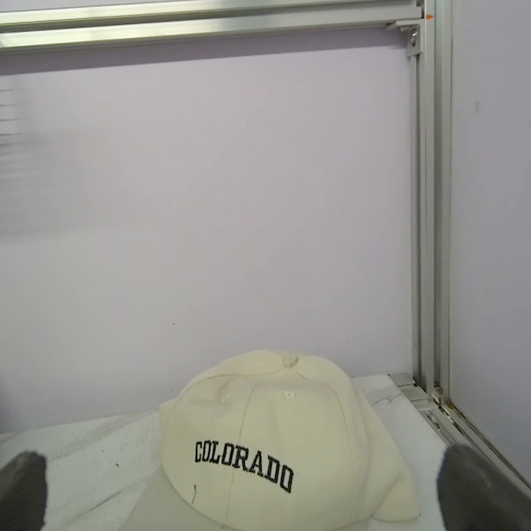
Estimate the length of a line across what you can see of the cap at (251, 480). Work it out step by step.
Physical size ≈ 21.9 cm
Edges: (149, 482), (411, 479)
Apparent size = sqrt((411 - 149)^2 + (482 - 479)^2) = 262 px
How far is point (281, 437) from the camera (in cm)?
31.7
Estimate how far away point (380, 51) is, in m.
0.445
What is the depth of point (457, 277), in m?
0.453
